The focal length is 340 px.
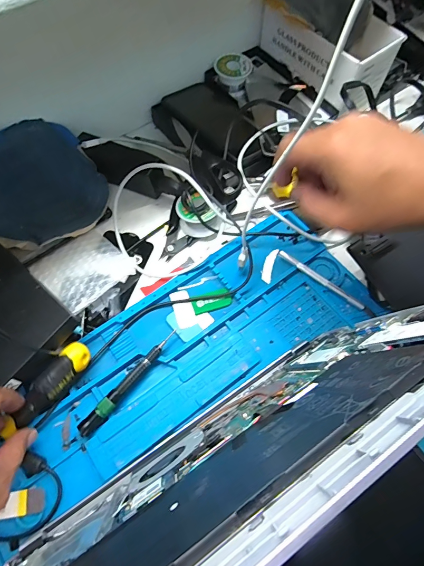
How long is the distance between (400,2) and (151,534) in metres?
0.823

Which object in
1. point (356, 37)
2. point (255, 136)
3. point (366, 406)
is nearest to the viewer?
point (366, 406)

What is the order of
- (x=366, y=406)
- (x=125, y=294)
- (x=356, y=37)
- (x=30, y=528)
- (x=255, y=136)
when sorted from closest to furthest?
(x=366, y=406), (x=30, y=528), (x=125, y=294), (x=255, y=136), (x=356, y=37)

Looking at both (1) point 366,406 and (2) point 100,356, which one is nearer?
(1) point 366,406

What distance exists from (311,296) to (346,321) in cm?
4.7

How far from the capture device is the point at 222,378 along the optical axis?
345 millimetres

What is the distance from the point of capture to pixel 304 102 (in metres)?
0.507

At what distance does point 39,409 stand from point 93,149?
12.05 inches

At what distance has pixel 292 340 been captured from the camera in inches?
14.47

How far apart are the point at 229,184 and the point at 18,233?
267 millimetres

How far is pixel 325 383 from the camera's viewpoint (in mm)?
194

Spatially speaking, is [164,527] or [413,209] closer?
[164,527]

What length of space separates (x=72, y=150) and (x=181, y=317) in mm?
250

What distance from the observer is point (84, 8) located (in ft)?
1.487

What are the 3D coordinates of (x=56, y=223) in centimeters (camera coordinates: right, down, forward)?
(-18.9, -7.1, 41.5)

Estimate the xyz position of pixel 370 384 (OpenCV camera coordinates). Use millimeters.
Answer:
(72, 46, 151)

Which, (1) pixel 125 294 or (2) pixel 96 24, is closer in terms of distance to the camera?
(1) pixel 125 294

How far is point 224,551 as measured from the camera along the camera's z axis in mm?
108

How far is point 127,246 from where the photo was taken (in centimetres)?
42.2

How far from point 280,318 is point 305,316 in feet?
0.092

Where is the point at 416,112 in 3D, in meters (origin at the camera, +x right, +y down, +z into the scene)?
(0.311, -0.258, 0.530)

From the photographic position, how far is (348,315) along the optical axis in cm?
37.9

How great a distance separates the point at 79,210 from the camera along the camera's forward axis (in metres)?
0.424
